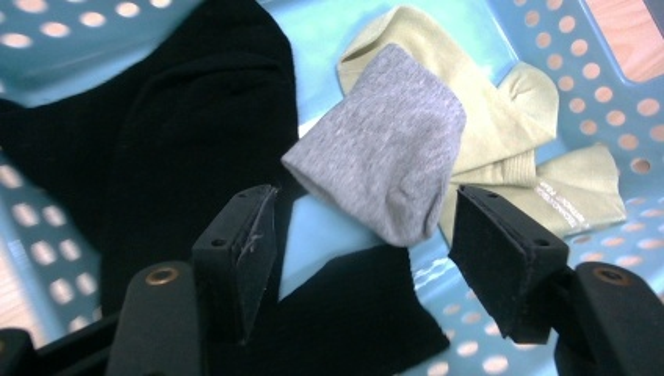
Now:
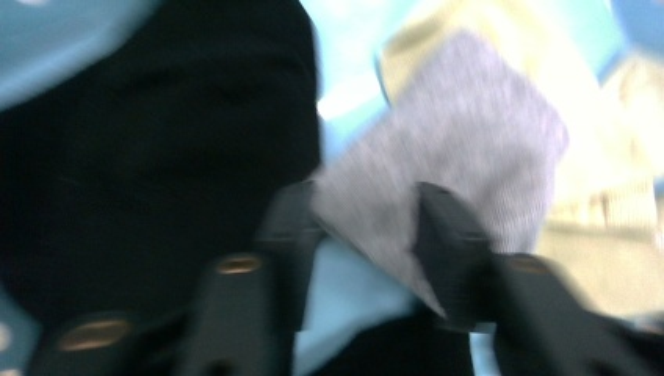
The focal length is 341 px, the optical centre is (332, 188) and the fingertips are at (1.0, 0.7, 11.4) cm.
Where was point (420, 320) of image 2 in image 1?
[380, 250]
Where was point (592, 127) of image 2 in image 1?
[491, 114]
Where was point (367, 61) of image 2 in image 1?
[328, 66]
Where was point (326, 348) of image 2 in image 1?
[307, 272]
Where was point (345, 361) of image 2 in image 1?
[319, 280]
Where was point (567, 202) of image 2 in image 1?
[477, 166]
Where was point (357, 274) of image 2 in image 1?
[329, 215]
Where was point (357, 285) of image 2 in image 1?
[330, 223]
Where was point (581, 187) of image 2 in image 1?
[486, 155]
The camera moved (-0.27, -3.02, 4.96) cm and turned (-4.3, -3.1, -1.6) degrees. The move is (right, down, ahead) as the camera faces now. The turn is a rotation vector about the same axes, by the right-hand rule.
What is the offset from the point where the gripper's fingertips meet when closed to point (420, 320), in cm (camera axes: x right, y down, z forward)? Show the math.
Match in image 1: (380, 250)
Lens distortion: small
Corrected for the turn = (380, 250) rotated by (4.3, 3.1, 1.6) degrees = (397, 226)
Disparity in y = 226 - 320 = -94 px
Pixels from centre = 226 - 188 = 38 px
Depth = (focal length * move down - pixels from centre * move ahead) / disparity = (341 * (-3.02) - 38 * 4.96) / (-94) = (-1029.82 - 188.48) / (-94) = -1218.3 / (-94) = 13.0 cm
Right of the camera = (x - centre x) * depth / focal length = (420 - 332) * 13.0 / 341 = 3.4 cm
Down from the camera = (y - centre y) * depth / focal length = (320 - 188) * 13.0 / 341 = 5.0 cm
Offset = (right, down, depth) - fingertips = (3.4, 5.0, 13.0) - (1.0, 0.7, 11.4) = (2.4, 4.3, 1.6) cm
Is that point where the fingertips would close? no
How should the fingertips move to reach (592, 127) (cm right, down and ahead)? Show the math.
Match in image 1: (491, 114)
Lens distortion: small
Corrected for the turn = (491, 114) rotated by (4.3, 3.1, 1.6) degrees = (520, 89)
Disparity in x = 520 - 592 = -72 px
Pixels from centre = 520 - 332 = 188 px
Depth = (focal length * move right - pixels from centre * move ahead) / disparity = (341 * (-0.27) - 188 * 4.96) / (-72) = (-92.07 - 932.48) / (-72) = -1024.55 / (-72) = 14.2 cm
Right of the camera ~ 11.0 cm
Down from the camera ~ -2.6 cm
Offset = (right, down, depth) - fingertips = (11.0, -2.6, 14.2) - (1.0, 0.7, 11.4) = (10.0, -3.3, 2.8) cm
Is that point where the fingertips would close? no
